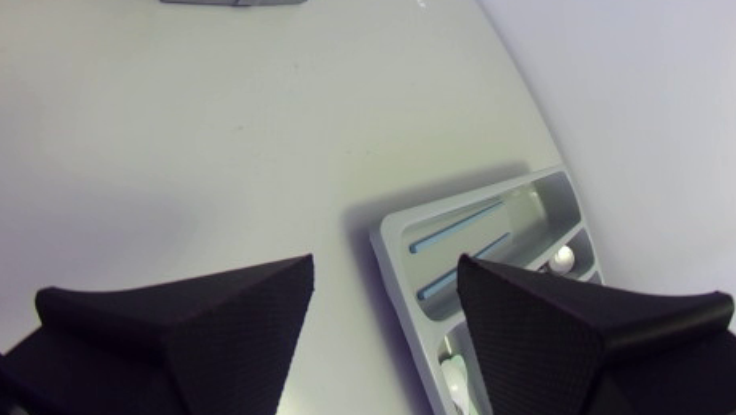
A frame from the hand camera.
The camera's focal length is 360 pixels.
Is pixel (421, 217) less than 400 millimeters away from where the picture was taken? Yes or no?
yes

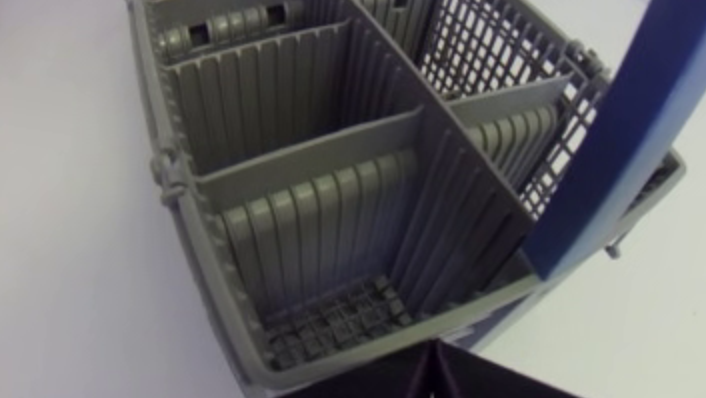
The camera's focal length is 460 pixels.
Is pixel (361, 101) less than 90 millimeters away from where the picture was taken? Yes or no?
no

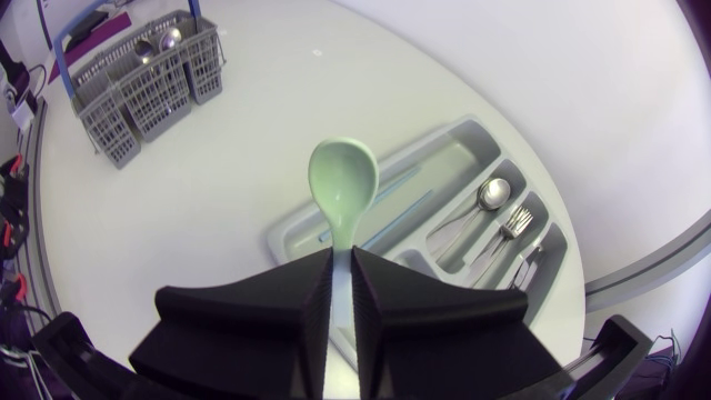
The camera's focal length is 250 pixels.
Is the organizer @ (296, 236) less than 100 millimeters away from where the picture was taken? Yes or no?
no

